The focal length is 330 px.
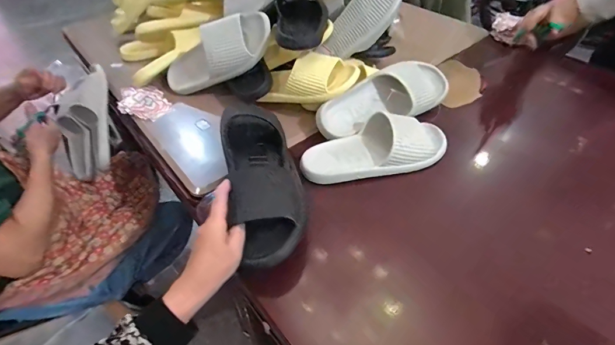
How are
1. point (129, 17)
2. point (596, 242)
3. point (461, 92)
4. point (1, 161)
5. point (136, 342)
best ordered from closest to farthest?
1. point (136, 342)
2. point (596, 242)
3. point (1, 161)
4. point (461, 92)
5. point (129, 17)

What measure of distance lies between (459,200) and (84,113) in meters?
0.881

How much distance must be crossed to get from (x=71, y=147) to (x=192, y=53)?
16.36 inches

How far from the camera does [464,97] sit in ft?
2.532

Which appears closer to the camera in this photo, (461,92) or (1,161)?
(1,161)

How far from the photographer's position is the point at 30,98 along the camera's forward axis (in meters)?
0.775

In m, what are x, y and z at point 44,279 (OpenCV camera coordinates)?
(-0.568, 0.231, 0.688)

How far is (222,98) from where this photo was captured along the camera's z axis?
72.9 cm

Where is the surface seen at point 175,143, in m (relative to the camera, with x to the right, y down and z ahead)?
(-0.275, -0.061, 0.678)

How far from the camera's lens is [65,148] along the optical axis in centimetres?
82.5

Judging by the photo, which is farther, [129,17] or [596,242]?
[129,17]

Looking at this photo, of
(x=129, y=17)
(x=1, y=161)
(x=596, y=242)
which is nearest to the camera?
(x=596, y=242)

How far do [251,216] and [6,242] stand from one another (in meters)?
0.413

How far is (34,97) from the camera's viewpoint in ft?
2.549

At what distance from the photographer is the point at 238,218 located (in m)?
0.447

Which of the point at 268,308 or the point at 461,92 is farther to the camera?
the point at 461,92

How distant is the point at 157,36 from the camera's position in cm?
84.0

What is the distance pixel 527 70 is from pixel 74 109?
113.9 cm

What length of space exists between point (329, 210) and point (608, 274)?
0.395 metres

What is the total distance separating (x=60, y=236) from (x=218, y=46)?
0.565m

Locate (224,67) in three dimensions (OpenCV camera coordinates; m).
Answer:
(-0.178, -0.225, 0.708)

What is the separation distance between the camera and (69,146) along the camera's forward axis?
83.1cm

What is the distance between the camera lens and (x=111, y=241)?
2.563 ft
